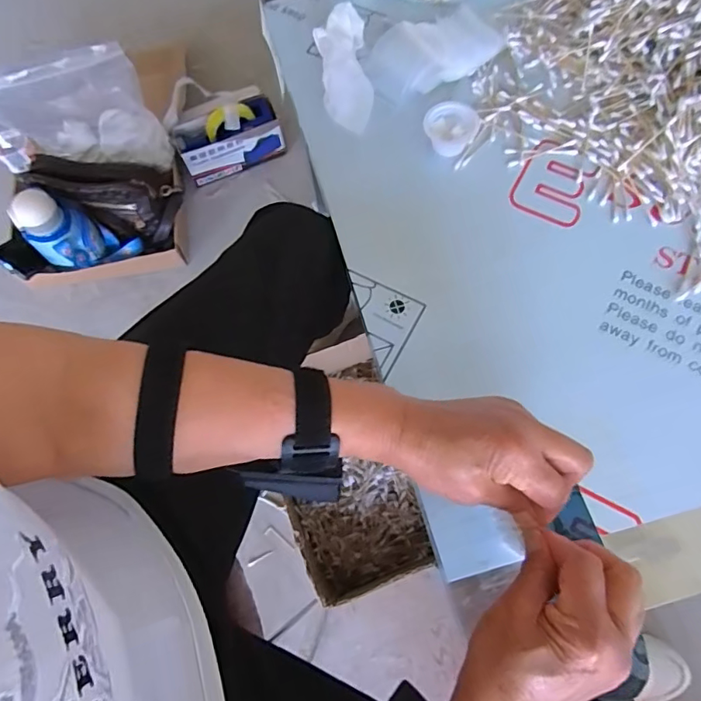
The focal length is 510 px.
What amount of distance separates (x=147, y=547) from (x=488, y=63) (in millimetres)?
565

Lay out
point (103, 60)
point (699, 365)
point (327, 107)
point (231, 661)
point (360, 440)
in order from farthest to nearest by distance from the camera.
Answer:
point (103, 60) > point (327, 107) > point (699, 365) > point (231, 661) > point (360, 440)

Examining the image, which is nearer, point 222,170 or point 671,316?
point 671,316

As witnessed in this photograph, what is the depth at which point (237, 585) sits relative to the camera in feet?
1.411

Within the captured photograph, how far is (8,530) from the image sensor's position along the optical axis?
183 millimetres

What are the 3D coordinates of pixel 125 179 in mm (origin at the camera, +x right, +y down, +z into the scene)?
(-402, -305, 908)

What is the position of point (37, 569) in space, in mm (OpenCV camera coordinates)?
(-114, 80, 185)

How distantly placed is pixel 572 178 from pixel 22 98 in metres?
0.840

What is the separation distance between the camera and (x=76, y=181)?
905 millimetres

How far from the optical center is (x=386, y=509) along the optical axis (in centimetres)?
78.1

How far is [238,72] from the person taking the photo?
1.201 m

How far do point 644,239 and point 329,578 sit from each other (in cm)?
62.4

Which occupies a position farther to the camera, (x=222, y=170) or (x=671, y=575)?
(x=222, y=170)

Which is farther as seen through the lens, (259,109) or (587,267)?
(259,109)

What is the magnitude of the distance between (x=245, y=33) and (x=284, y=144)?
322mm

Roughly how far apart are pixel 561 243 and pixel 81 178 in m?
0.831

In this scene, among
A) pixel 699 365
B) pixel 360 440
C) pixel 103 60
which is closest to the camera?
pixel 360 440

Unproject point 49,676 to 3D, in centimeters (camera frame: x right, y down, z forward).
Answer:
(-9.9, 10.7, 16.8)

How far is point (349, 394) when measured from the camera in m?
0.321

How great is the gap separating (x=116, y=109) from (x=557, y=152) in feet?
2.665

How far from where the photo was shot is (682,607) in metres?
0.784

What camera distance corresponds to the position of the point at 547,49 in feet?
1.805

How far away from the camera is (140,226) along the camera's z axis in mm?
966
